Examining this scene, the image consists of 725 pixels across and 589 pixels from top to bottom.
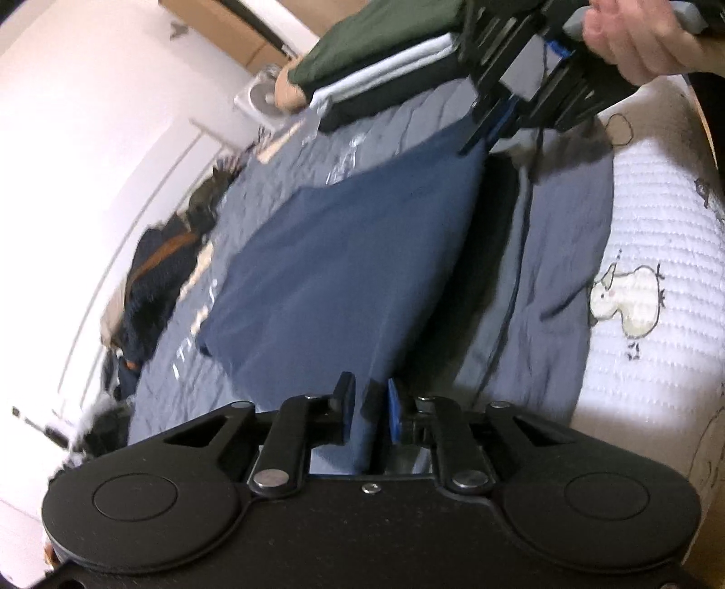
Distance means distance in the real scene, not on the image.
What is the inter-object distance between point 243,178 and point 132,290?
1.923ft

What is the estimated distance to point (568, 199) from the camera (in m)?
0.182

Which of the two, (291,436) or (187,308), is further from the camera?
(187,308)

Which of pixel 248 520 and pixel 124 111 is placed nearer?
pixel 248 520

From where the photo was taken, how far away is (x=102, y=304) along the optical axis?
1.399m

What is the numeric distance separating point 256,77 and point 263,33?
311 millimetres

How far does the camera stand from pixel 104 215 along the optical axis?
4.536 feet

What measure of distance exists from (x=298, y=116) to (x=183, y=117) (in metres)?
1.095

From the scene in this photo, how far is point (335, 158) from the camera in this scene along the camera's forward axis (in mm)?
467

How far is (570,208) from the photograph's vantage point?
17.8cm

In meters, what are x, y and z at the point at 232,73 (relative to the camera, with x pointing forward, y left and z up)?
(1.759, 0.934, 1.510)

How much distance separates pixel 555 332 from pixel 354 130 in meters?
0.444

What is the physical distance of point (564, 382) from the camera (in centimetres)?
13.7

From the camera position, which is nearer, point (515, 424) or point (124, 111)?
point (515, 424)

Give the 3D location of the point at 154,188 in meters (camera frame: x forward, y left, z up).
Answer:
(1.542, 1.220, 0.616)

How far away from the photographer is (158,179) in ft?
5.088

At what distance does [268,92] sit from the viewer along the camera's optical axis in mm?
1633
